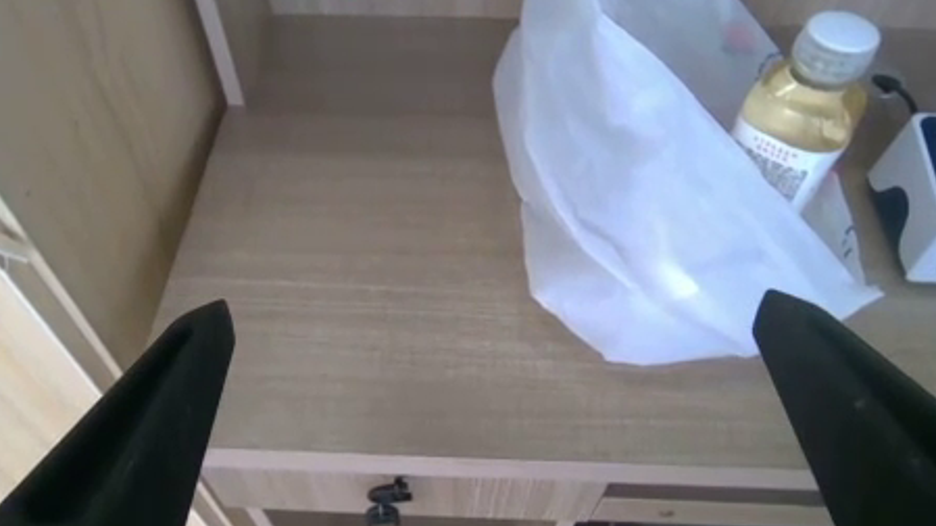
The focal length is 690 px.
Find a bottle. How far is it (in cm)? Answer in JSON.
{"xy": [805, 105], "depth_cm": 39.2}
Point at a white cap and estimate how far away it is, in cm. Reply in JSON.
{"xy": [836, 42], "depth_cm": 36.6}
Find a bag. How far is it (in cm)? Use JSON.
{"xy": [666, 234], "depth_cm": 41.8}
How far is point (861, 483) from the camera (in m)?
0.099
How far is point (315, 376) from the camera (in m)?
0.455
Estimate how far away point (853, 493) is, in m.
0.101
